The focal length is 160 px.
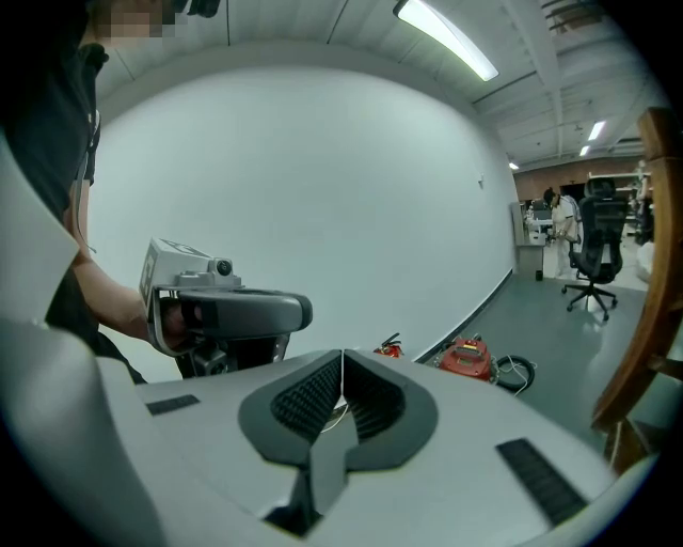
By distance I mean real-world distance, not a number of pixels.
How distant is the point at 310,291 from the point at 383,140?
3.135 feet

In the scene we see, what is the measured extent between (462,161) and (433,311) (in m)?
1.361

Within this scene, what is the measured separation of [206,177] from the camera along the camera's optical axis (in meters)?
0.504

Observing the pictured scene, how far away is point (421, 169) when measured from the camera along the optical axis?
35.24 inches

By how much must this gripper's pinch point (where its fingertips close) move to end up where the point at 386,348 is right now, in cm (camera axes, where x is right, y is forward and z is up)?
(25.0, 68.6, -36.3)

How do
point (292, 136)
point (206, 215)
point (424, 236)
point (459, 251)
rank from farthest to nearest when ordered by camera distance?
point (459, 251), point (424, 236), point (292, 136), point (206, 215)

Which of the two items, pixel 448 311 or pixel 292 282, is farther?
pixel 448 311

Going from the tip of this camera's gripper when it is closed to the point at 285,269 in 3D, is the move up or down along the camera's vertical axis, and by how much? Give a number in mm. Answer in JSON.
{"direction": "up", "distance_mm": 59}

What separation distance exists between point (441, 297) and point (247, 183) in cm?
134.4

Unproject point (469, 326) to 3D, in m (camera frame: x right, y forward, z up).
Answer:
(1.191, 1.221, -0.516)

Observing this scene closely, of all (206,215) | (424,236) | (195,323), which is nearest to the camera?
(195,323)

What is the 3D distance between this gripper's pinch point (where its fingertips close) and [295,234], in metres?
0.632

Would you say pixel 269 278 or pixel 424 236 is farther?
pixel 424 236

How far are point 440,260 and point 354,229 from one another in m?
0.677

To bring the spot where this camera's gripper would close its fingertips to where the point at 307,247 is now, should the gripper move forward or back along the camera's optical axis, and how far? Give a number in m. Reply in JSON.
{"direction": "forward", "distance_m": 0.588}

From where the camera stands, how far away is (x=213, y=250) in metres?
0.554

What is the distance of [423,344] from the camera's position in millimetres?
1027

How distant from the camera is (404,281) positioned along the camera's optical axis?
2.970ft

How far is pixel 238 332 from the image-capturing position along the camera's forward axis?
8.6cm

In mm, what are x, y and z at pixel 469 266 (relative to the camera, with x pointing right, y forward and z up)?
(1094, 1163, 39)

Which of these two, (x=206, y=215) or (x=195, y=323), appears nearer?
(x=195, y=323)

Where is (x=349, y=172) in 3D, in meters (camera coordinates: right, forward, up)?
(0.040, 0.727, 0.493)

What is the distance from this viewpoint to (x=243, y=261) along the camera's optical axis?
0.603 meters

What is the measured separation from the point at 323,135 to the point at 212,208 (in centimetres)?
62.8

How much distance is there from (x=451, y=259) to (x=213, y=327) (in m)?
1.339

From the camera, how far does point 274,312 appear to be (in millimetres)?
91

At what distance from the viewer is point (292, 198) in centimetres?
65.0
